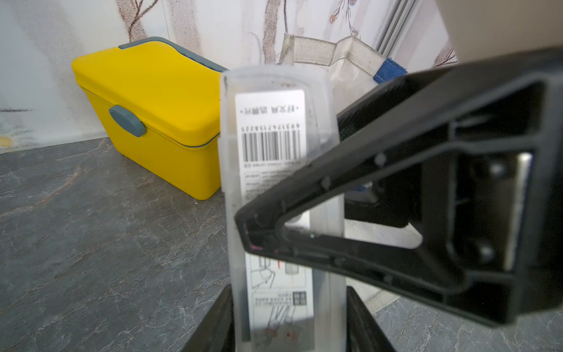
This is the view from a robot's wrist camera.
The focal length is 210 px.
The surface at 70,342 and the surface at 108,155 sit about 0.260m from each other.
The range from the camera to the surface at 108,155 is 0.386m.
From the lens, the surface at 70,342 is about 0.239m away.
The surface at 300,322 and the surface at 64,305 are 0.326m apart.
